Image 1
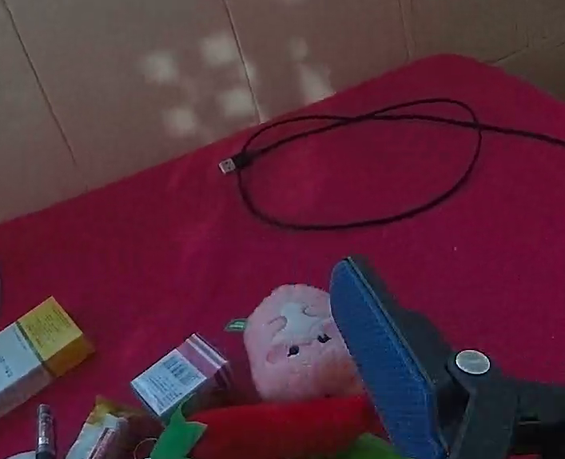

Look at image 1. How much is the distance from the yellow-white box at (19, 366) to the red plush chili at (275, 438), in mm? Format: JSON {"value_mm": 188}
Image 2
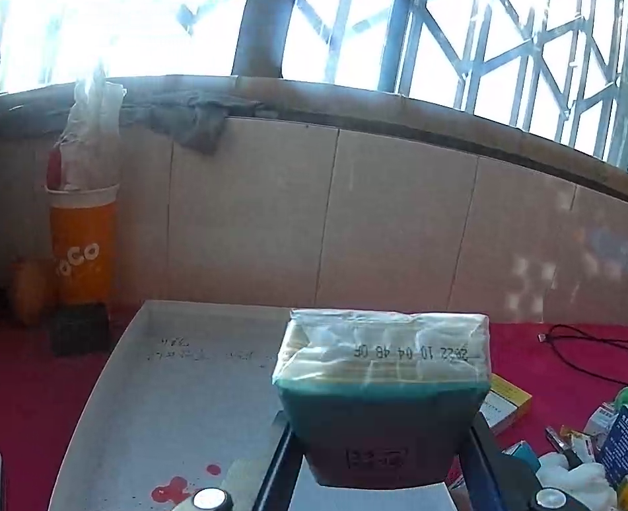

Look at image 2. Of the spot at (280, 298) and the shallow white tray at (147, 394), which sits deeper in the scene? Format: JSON {"value": "spot at (280, 298)"}
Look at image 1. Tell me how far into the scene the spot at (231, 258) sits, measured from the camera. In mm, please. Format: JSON {"value_mm": 373}
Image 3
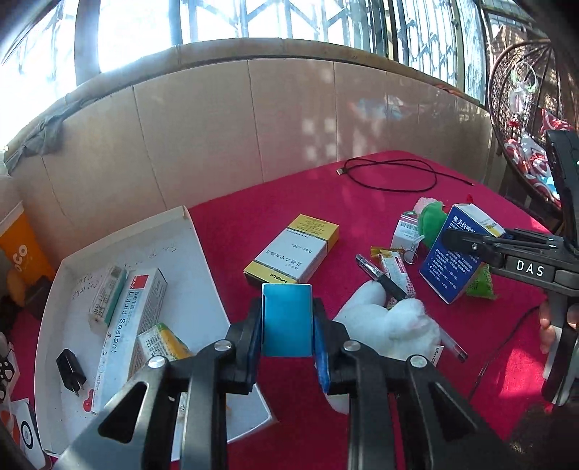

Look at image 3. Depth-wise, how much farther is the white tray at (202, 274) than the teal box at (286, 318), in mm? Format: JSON {"value_mm": 146}
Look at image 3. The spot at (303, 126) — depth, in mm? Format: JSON {"value_mm": 413}
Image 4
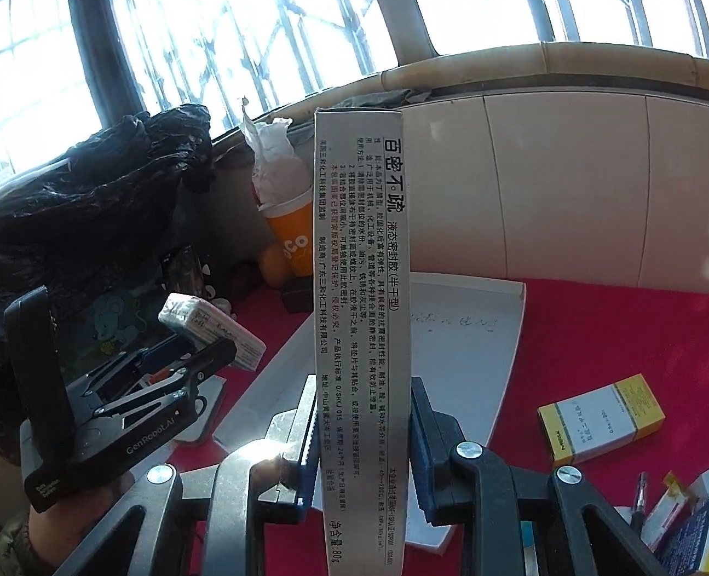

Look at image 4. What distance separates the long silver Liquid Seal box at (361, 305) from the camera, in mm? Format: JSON {"value_mm": 90}
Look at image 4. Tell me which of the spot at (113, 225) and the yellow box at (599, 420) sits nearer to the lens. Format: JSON {"value": "yellow box at (599, 420)"}
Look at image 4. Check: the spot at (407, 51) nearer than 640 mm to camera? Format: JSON {"value": true}
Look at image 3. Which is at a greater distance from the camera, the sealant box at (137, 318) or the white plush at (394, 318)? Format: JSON {"value": "sealant box"}
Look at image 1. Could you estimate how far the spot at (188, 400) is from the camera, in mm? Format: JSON {"value_mm": 252}
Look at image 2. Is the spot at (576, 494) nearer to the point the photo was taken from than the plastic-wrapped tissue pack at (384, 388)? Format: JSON {"value": false}
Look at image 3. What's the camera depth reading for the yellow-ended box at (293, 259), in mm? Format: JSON {"value_mm": 231}
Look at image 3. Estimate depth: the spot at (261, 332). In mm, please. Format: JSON {"value_mm": 101}
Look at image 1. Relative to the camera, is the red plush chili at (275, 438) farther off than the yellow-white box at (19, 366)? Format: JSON {"value": false}
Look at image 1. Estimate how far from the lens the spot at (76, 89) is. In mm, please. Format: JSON {"value_mm": 429}
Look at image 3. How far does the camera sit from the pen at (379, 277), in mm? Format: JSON {"value_mm": 192}
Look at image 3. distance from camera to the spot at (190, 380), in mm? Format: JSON {"value_mm": 59}
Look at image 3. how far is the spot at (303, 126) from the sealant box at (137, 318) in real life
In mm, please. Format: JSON {"value_mm": 435}
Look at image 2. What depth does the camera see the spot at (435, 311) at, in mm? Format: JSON {"value_mm": 576}
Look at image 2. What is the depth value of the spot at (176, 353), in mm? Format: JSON {"value_mm": 413}
